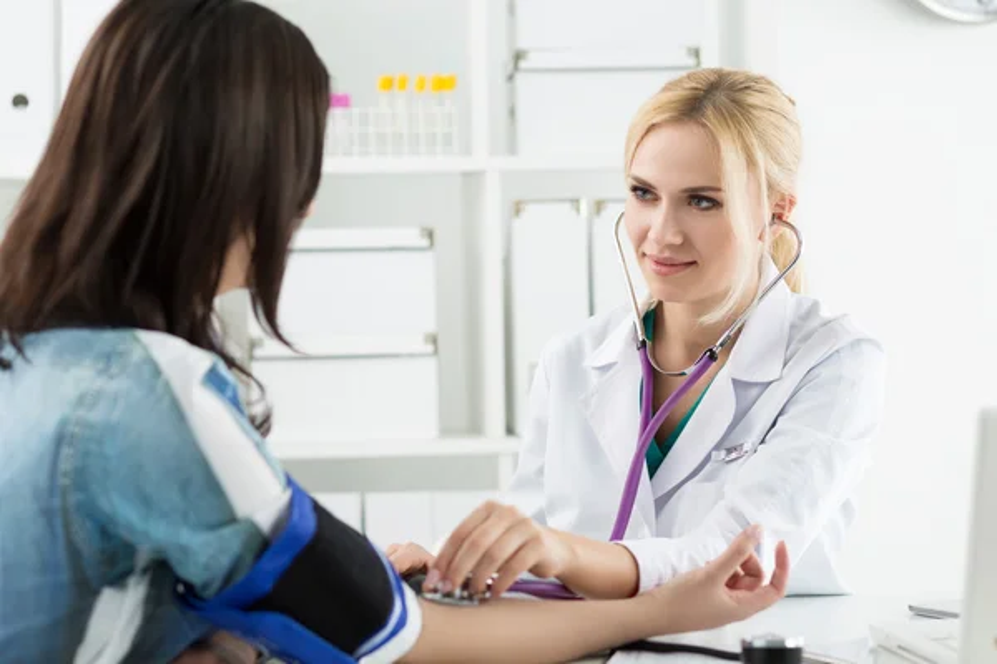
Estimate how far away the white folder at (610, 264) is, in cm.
252.0
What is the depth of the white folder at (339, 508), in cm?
245.7
